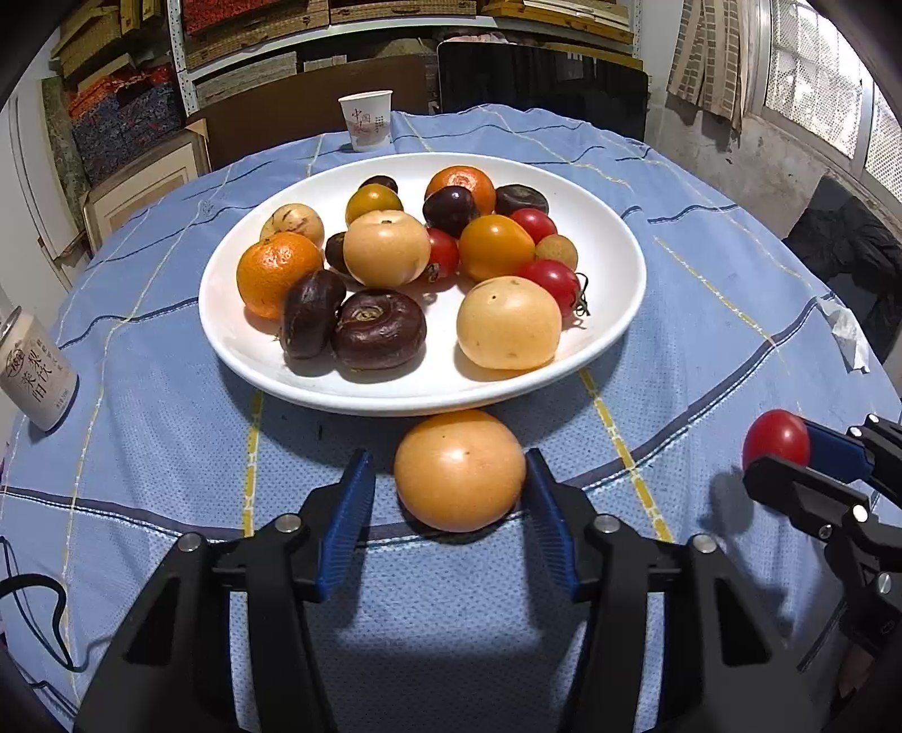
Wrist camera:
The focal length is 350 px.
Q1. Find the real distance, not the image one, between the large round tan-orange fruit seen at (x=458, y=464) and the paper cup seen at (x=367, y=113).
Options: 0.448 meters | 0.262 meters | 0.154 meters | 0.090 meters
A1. 0.448 meters

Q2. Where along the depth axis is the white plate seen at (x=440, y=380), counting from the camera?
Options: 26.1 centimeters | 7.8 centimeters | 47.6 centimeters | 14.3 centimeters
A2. 14.3 centimeters

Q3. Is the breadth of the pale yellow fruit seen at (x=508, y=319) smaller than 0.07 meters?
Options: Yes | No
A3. Yes

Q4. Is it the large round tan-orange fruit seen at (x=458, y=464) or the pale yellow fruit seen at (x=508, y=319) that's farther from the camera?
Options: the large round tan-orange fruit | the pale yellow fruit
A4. the pale yellow fruit

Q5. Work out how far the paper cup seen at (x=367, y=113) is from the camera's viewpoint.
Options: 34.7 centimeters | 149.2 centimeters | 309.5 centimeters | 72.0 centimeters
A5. 34.7 centimeters

